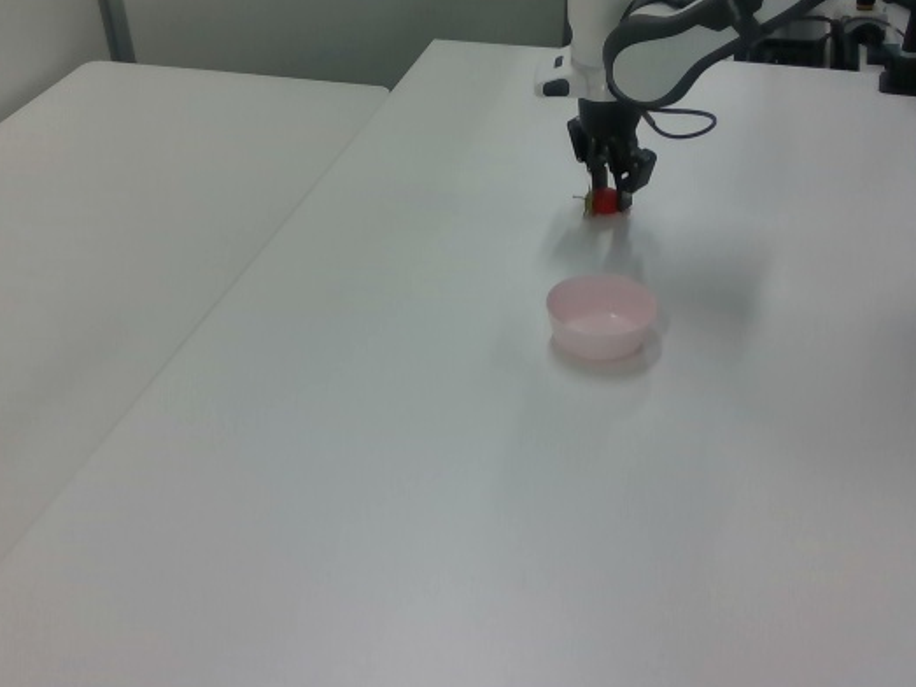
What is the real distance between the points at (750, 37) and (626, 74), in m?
0.13
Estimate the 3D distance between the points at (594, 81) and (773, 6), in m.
0.26
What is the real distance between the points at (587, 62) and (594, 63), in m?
0.009
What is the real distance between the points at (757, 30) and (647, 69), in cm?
11.1
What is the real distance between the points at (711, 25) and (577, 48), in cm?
21.4
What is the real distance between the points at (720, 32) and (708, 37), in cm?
1.3
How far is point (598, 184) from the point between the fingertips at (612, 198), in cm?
2.6
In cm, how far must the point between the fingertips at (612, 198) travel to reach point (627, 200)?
4.0
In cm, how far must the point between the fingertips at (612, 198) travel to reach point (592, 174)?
4.3
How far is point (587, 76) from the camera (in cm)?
123.8
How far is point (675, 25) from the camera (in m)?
1.06
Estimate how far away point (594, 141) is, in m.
1.34
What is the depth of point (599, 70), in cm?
122.4
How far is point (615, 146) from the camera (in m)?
1.32
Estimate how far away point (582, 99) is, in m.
1.28
